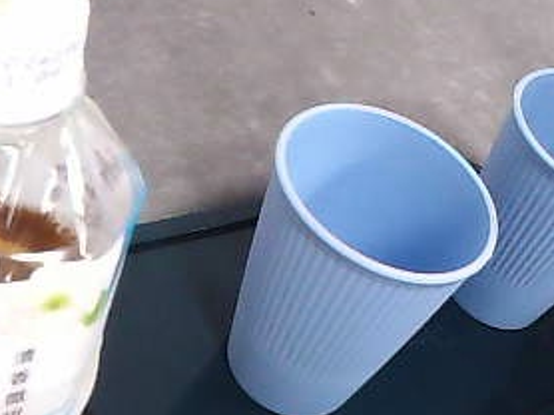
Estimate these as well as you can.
How long is the blue cup near 379,218 please, in centimeters? 11.9
4.3 cm of clearance, enough for the blue cup near 379,218? (Y/N) N.
Estimate the camera's range to the blue cup near 379,218. Report lengths in centimeters. 36.6
